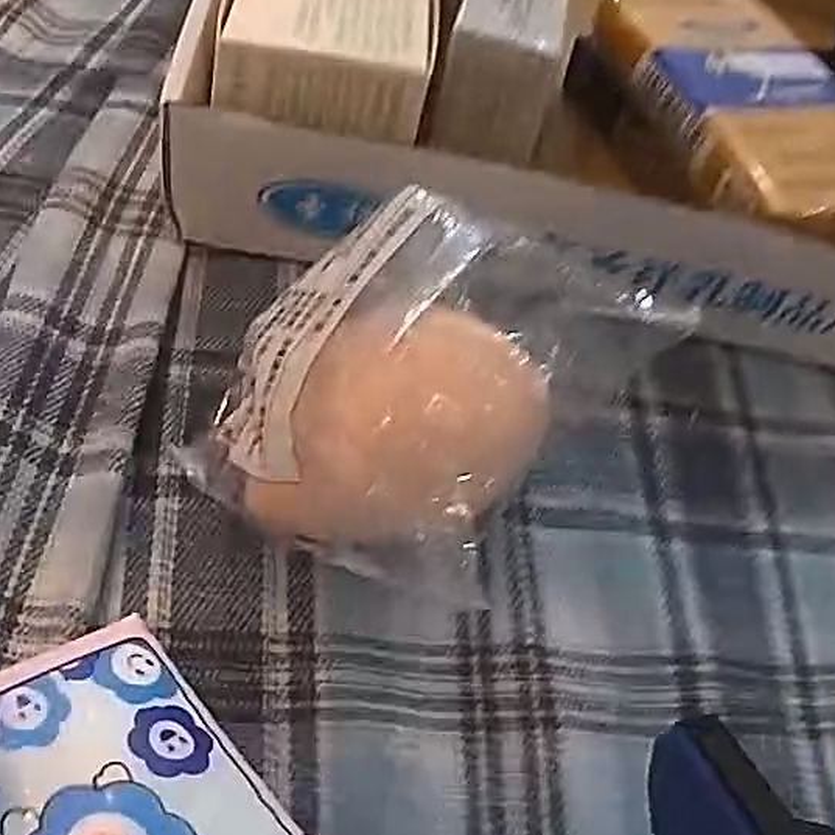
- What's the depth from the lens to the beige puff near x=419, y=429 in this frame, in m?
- Around 0.144 metres.
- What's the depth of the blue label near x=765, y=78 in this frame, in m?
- Around 0.202 metres.
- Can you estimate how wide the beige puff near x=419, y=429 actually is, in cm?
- 3.7 centimetres
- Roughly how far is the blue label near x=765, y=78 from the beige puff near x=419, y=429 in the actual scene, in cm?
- Roughly 14.2 centimetres in a straight line.
